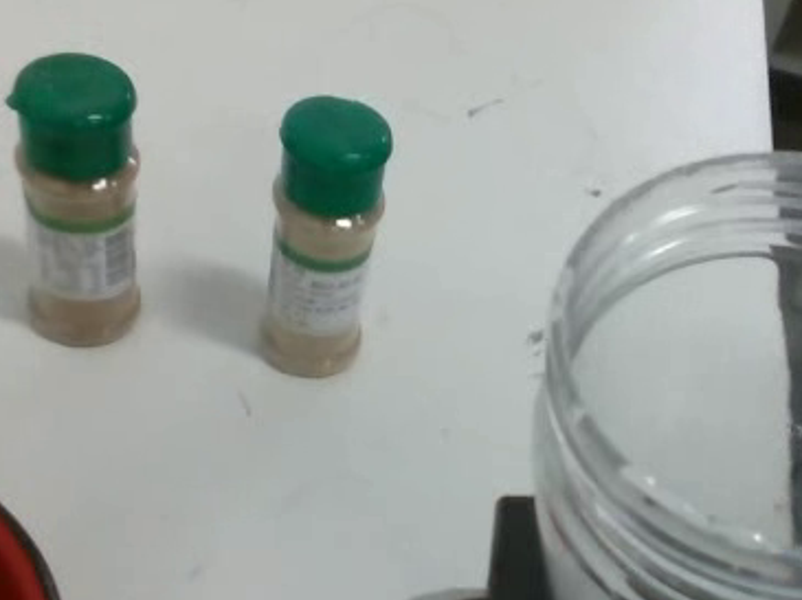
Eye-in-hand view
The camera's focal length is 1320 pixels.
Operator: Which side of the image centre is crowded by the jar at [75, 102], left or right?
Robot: left
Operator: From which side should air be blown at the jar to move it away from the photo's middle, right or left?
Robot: right
